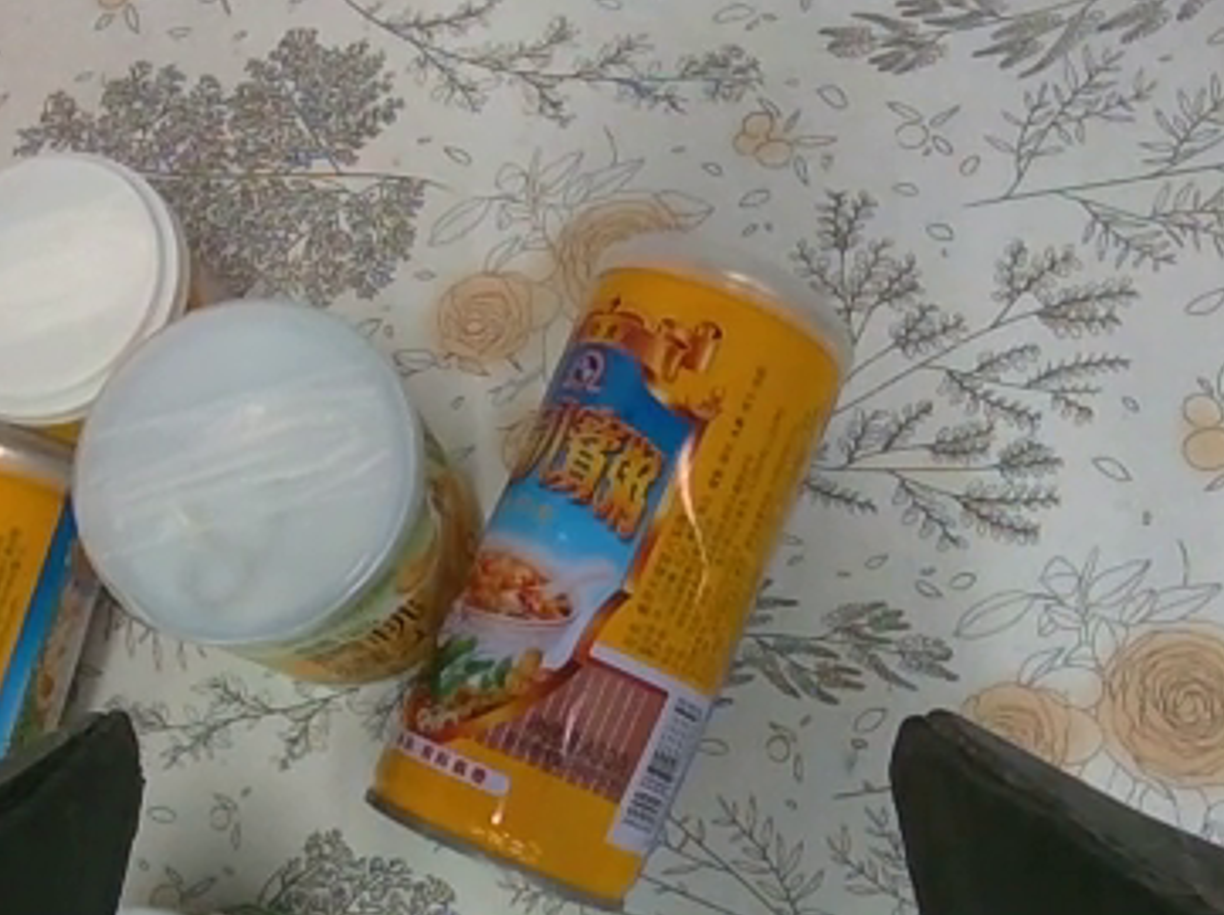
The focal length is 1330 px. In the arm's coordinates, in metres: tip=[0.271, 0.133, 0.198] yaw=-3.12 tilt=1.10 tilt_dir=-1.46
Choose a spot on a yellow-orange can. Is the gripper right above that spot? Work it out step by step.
Yellow-orange can: pixel (547, 743)
Going straight down, the gripper lands at: (637, 803)
Gap right in the picture: about -0.018 m
Gap up in the picture: about 0.011 m
Picture right, in the arm's axes = (cos(yaw), sin(yaw)) = (cos(-3.12), sin(-3.12)) = (-1.000, -0.022)
Picture up, in the arm's axes = (-sin(yaw), cos(yaw)) = (0.022, -1.000)
Move = gap right * picture right + gap up * picture up = -0.018 * (-1.000, -0.022) + 0.011 * (0.022, -1.000) = (0.018, -0.011) m
Goal = tip + move = (0.271, 0.133) + (0.018, -0.011) = (0.289, 0.122) m
Length of the move = sqrt(0.018^2 + (-0.011)^2) = 0.021 m
Lined up (within 0.02 m)? 0.021 >= 0.02, so no
